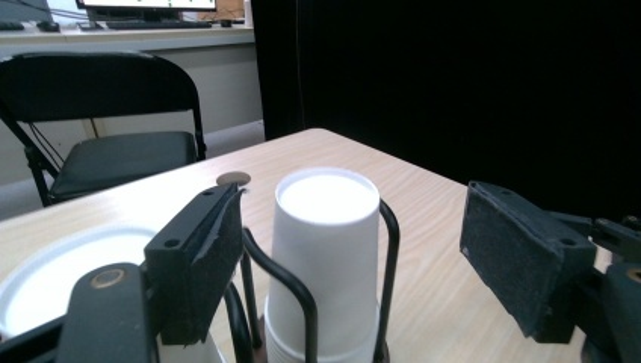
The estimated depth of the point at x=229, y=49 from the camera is 1.63 meters.
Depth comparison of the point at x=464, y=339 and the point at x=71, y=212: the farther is the point at x=71, y=212.
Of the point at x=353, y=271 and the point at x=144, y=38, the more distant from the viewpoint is the point at x=144, y=38.
